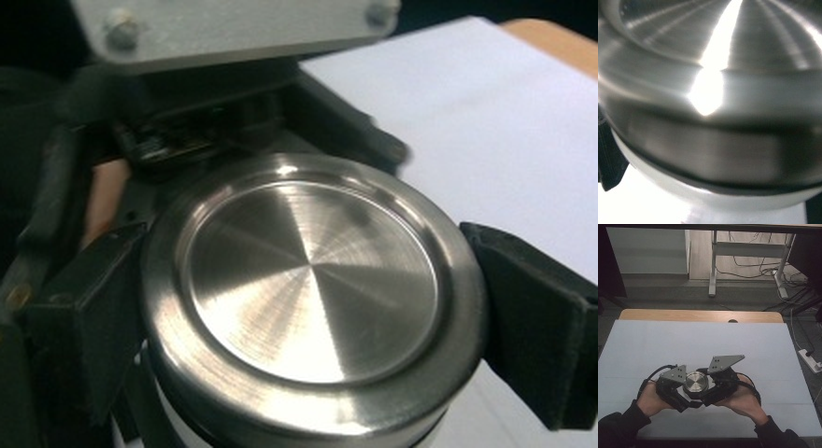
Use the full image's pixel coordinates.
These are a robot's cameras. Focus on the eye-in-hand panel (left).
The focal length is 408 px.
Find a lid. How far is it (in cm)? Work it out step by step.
Location: (309, 280)
Opposite edges: (146, 300), (483, 300)
Apparent size = 483 − 146 = 337 px
True size ≈ 6.2 cm
Distance = focal length × true size ÷ apparent size = 408 × 6.2 ÷ 337 = 7.5 cm
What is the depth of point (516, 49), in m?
0.469
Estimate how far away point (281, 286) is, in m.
0.075
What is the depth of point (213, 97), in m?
0.102
